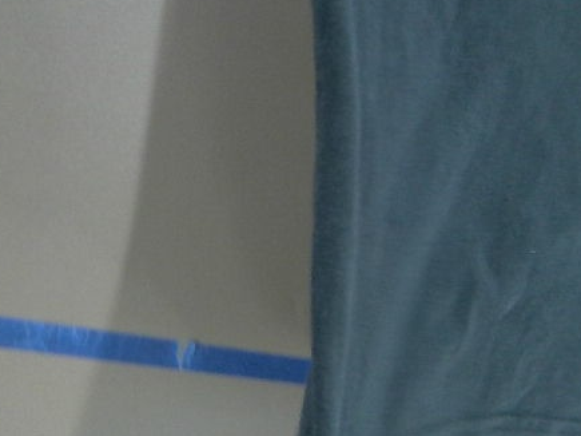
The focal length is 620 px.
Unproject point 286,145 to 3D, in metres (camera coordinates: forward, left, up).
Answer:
(0.221, 0.001, 0.026)

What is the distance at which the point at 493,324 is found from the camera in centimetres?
25.4

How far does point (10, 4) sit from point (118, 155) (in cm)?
5.5

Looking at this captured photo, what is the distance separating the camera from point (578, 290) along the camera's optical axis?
0.891ft

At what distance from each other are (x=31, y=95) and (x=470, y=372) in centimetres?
19.3

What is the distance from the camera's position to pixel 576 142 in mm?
265

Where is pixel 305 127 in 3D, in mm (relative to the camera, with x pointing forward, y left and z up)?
(222, -5, 32)

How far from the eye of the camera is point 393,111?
0.23 metres

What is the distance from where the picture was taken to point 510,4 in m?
0.25

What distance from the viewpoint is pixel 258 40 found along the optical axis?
0.702 ft

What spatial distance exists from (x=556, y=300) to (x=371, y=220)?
98 millimetres

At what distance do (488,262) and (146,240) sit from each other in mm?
135

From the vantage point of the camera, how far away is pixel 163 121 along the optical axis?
206 mm

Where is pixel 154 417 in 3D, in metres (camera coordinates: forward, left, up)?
(0.214, 0.047, -0.069)

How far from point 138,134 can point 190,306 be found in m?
0.06

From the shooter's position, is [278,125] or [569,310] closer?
[278,125]

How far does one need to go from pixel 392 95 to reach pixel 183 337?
0.12 m

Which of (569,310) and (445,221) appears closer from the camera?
(445,221)

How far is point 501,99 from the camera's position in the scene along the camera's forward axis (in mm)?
249

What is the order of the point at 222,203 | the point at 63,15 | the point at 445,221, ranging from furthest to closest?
1. the point at 445,221
2. the point at 222,203
3. the point at 63,15

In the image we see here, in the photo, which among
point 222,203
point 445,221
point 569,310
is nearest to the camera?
point 222,203

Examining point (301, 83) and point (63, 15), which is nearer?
point (63, 15)

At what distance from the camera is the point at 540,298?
0.26 meters
